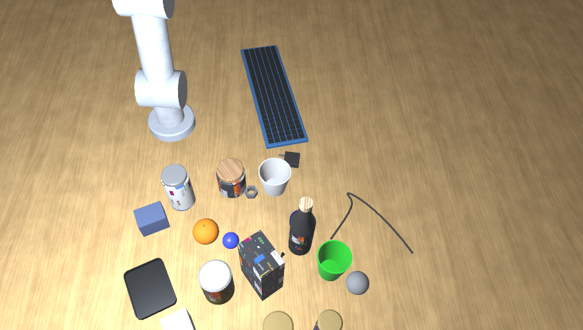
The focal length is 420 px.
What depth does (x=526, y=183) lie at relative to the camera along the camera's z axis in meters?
1.226

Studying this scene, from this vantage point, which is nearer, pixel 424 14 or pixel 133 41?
pixel 133 41

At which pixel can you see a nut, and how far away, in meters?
(249, 194), 1.144 meters

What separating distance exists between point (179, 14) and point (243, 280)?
1.064 m

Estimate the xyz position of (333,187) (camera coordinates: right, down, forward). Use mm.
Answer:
(119, 64, 1189)

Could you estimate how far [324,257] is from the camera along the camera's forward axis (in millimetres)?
1050

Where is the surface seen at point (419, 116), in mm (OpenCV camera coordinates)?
(416, -157, 1351)

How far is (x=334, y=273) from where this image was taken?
0.955 metres

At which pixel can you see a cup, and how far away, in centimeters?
(274,175), 118.5 centimeters

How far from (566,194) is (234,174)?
3.145ft

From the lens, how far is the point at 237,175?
3.552 feet

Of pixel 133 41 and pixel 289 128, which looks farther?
pixel 133 41

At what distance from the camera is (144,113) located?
1.307m

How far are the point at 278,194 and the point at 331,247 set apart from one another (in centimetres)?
22.2

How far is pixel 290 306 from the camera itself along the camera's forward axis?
1.000 m

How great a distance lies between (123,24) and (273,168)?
0.859 m

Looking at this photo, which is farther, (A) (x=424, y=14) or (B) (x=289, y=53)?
(A) (x=424, y=14)

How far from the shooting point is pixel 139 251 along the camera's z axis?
1059 millimetres

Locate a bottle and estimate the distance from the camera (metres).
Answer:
(302, 227), 0.946 metres

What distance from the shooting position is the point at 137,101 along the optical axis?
3.688 ft
